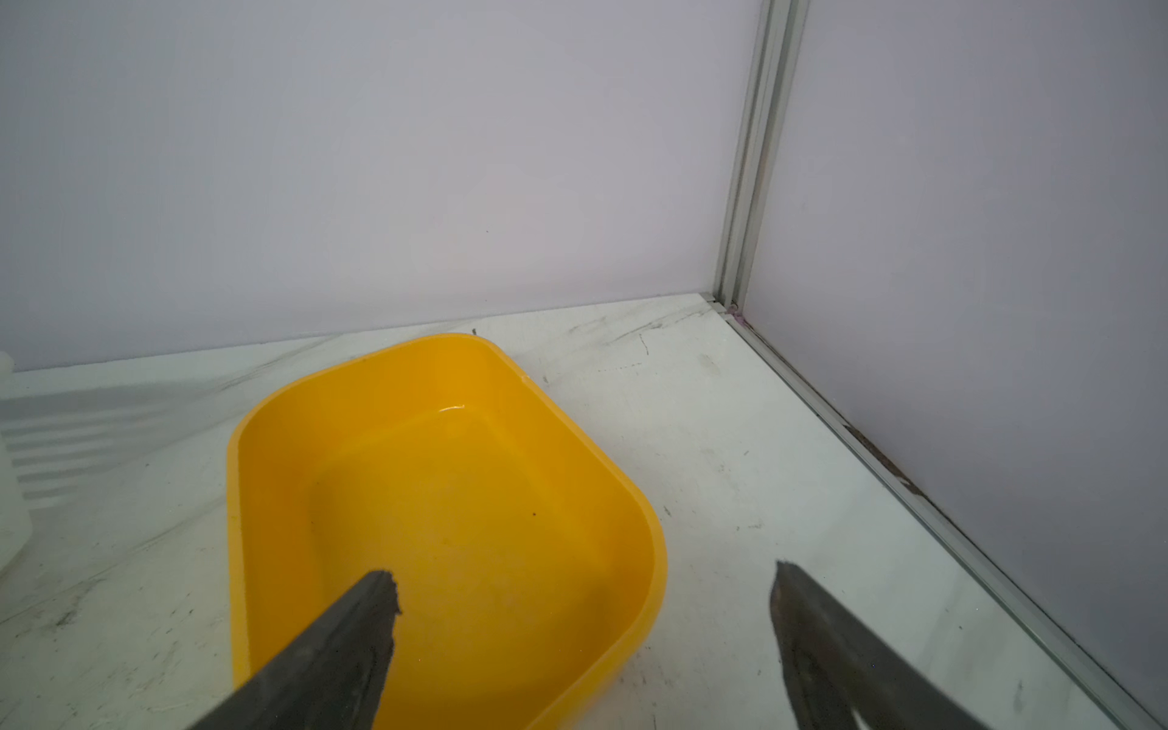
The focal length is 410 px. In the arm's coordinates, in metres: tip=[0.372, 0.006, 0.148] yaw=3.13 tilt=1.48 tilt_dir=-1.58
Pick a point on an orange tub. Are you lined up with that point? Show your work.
Orange tub: pixel (442, 480)
Spot straight below the gripper: (578, 715)
Error right in the image ≈ -0.094 m
Error up in the image ≈ 0.144 m
Image right, in the arm's axes = (cos(yaw), sin(yaw)) = (cos(3.13), sin(3.13)) = (-1.000, 0.012)
Image up, in the arm's axes = (-sin(yaw), cos(yaw)) = (-0.012, -1.000)
Move = error right × image right + error up × image up = -0.094 × (-1.000, 0.012) + 0.144 × (-0.012, -1.000) = (0.092, -0.145) m
Target = tip + move = (0.372, 0.006) + (0.092, -0.145) = (0.464, -0.139) m
Distance to move = √(0.092² + (-0.145)²) = 0.172 m
Lined up (within 0.02 m)? 0.172 ≥ 0.02, so no
